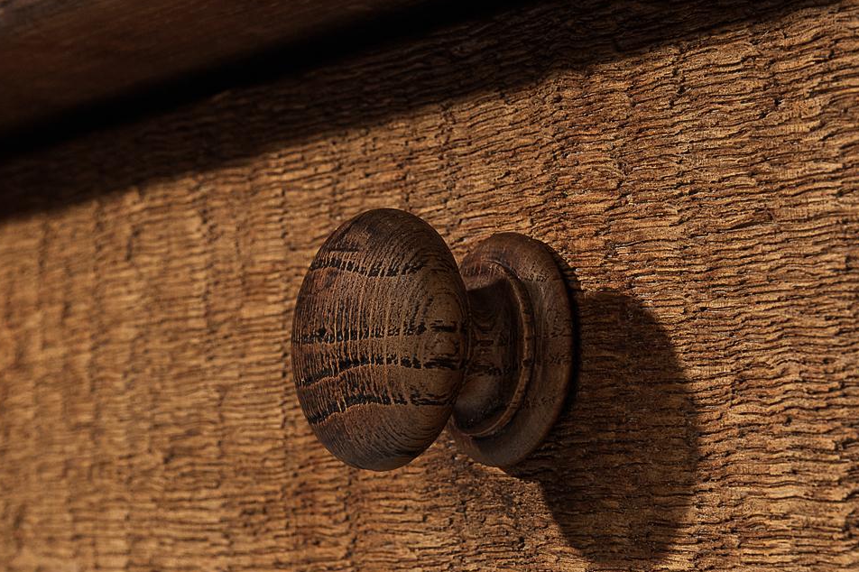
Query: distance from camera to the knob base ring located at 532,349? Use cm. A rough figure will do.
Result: 37
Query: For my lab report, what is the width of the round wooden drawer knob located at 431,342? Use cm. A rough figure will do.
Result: 4
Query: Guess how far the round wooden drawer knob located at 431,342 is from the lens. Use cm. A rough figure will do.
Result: 34
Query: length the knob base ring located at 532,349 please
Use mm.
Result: 32
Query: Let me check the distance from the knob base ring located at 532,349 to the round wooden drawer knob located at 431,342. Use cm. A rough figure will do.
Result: 3
